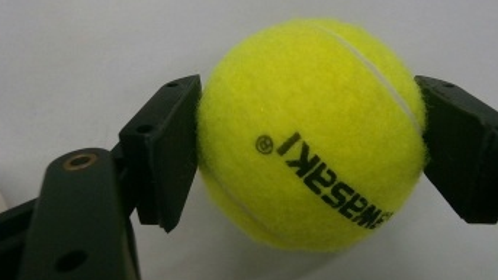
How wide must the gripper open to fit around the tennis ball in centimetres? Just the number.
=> 6.5
